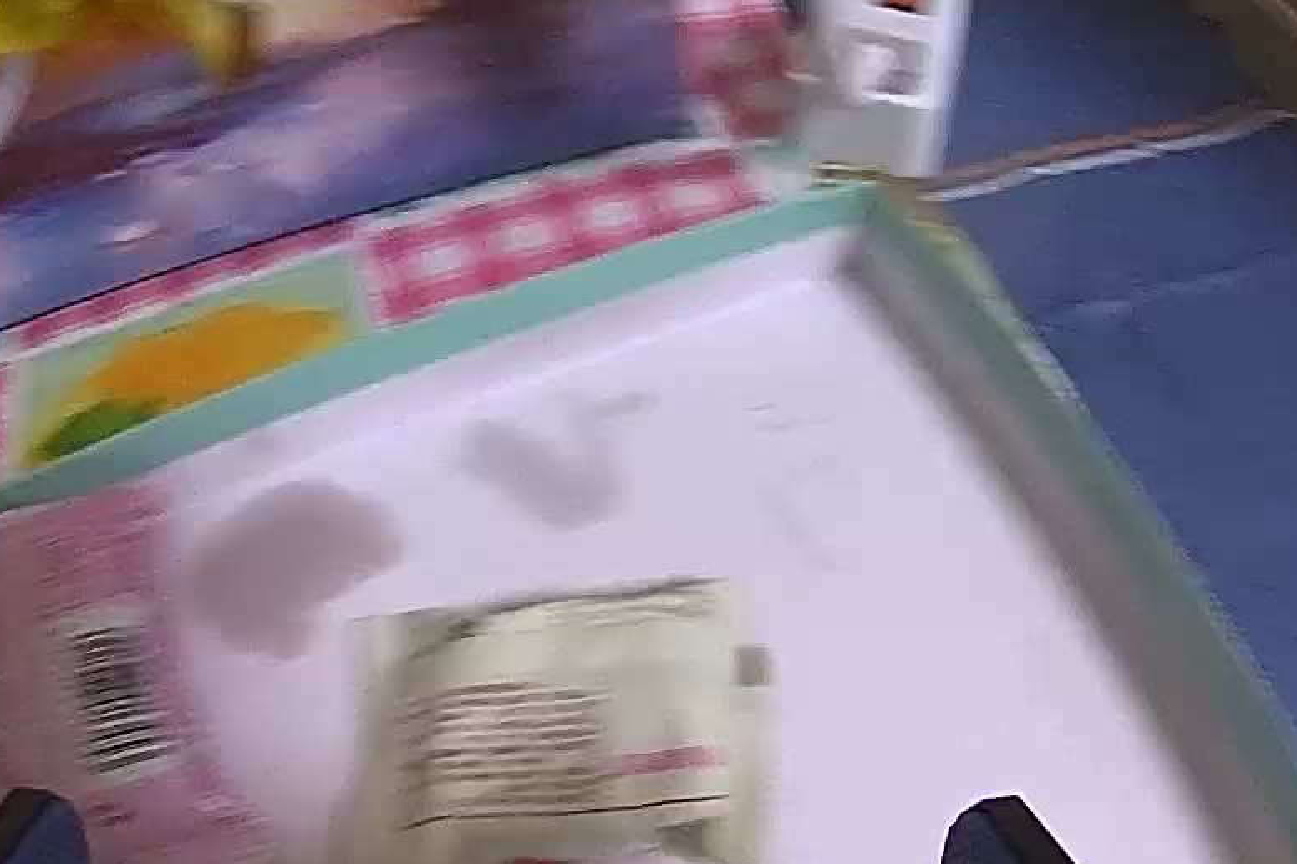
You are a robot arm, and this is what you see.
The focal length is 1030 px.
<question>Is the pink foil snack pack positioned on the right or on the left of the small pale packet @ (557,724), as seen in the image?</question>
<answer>left</answer>
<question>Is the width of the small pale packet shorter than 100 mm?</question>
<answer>yes</answer>
